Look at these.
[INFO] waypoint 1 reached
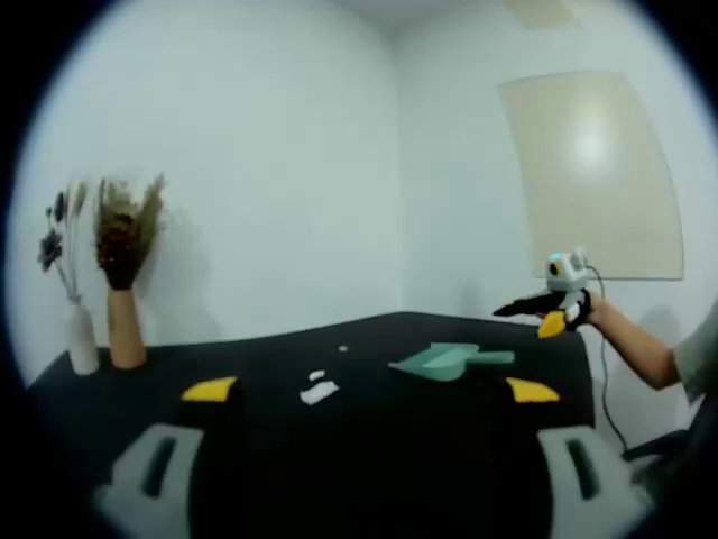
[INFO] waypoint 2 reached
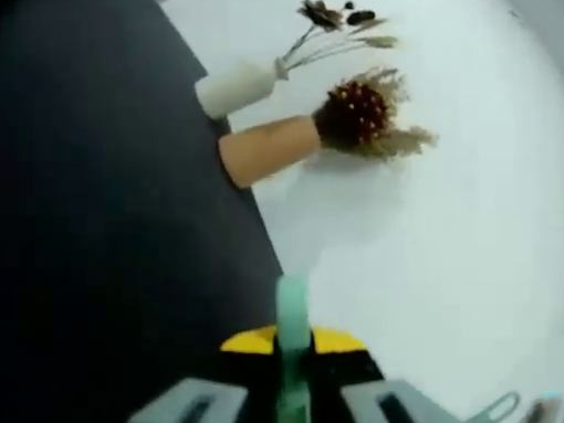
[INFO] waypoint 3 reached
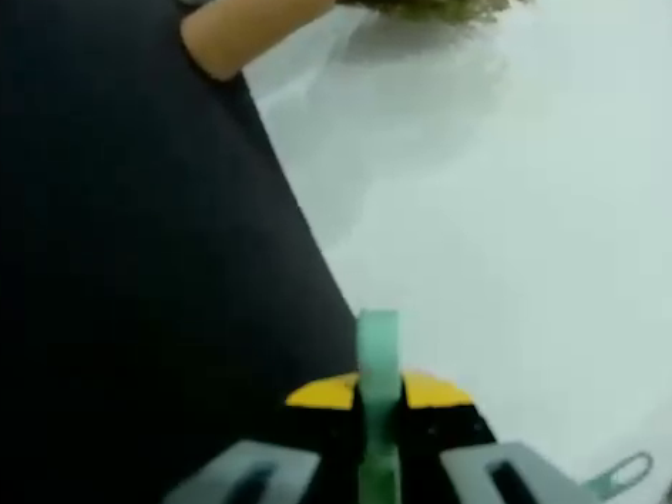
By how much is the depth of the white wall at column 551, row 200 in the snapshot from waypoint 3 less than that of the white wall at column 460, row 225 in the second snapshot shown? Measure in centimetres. 11.1 centimetres
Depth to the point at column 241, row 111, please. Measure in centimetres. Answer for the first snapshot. 48.7 centimetres
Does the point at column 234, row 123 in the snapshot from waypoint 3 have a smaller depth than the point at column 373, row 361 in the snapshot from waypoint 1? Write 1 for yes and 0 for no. 1
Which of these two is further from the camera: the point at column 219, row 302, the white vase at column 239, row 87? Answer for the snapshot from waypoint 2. the white vase at column 239, row 87
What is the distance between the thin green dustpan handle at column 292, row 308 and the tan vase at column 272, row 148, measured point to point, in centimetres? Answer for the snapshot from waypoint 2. 26.3 centimetres
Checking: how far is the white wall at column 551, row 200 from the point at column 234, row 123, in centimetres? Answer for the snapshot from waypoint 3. 38.4 centimetres
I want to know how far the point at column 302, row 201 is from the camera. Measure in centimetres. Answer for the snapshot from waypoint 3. 36.5 centimetres
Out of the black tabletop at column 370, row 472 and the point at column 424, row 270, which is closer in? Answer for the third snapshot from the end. the black tabletop at column 370, row 472
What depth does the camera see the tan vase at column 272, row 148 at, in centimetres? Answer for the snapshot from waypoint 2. 31.6 centimetres
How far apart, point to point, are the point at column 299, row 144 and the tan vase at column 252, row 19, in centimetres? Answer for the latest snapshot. 17.3 centimetres
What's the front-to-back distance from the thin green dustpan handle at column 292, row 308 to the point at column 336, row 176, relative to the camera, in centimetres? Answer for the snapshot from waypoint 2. 36.8 centimetres
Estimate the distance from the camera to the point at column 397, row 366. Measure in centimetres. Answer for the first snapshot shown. 38.2 centimetres
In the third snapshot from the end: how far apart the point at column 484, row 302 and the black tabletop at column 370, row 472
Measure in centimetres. 70.3 centimetres
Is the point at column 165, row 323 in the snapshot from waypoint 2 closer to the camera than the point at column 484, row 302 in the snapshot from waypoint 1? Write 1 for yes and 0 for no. 1
